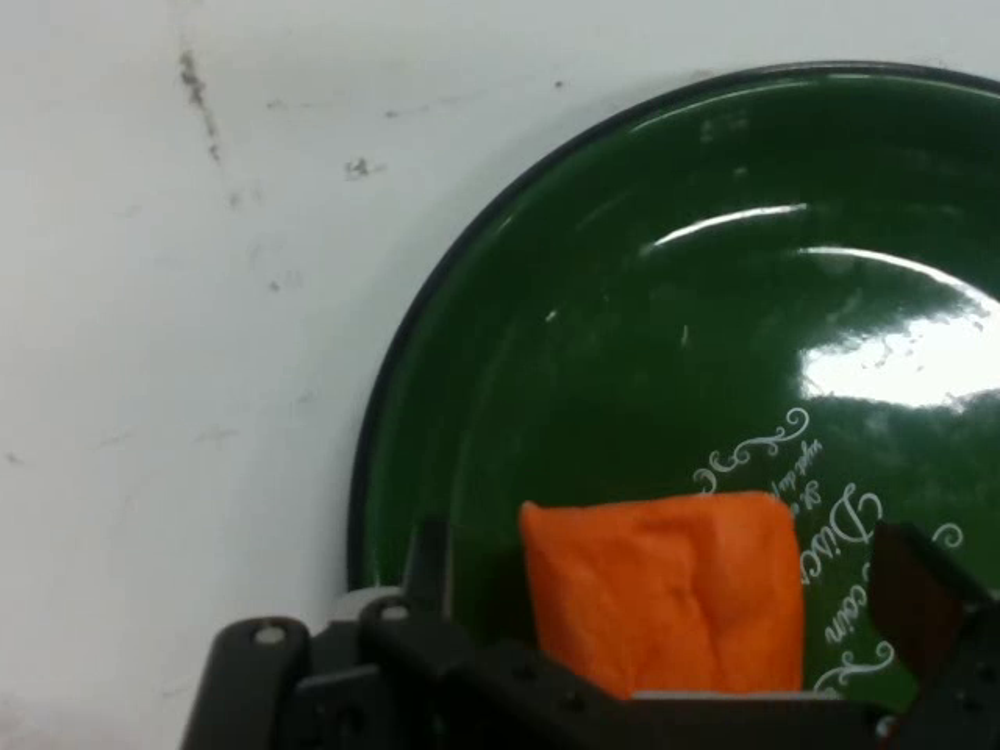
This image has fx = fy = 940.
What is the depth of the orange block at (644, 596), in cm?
19.2
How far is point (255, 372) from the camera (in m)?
0.258
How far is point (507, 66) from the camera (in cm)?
27.5
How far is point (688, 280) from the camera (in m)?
0.252
